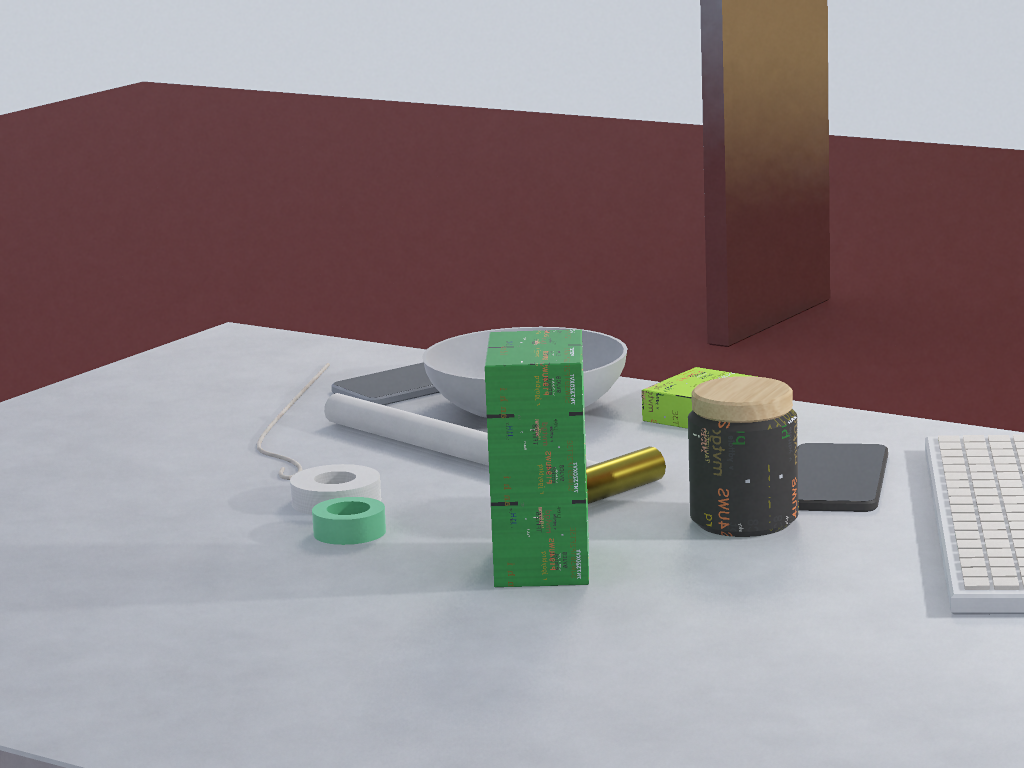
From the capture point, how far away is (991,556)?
1845 millimetres

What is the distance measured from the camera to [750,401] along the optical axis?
6.329ft

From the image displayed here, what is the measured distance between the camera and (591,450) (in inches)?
85.54

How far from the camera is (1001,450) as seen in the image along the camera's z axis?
207.3cm

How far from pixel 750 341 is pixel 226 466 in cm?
305.0

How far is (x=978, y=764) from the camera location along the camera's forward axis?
1.558 metres

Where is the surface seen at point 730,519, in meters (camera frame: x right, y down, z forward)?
(0.155, 0.096, 1.948)

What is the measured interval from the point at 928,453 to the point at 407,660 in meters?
0.525

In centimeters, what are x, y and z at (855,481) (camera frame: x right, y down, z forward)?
(25.5, 7.3, 204.2)

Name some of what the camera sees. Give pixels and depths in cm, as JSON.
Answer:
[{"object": "jar", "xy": [743, 456], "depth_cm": 193.3}, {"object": "phone", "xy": [840, 476], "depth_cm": 205.5}]

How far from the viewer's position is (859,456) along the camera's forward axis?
2102 millimetres

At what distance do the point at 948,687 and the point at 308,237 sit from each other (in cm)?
458.6

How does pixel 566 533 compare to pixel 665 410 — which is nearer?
pixel 566 533

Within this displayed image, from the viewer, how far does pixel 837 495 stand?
2.012 metres

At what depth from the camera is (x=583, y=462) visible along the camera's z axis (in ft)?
6.062

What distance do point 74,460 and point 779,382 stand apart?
59.3 cm

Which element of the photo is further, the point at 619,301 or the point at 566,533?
the point at 619,301

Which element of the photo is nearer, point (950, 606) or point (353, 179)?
point (950, 606)
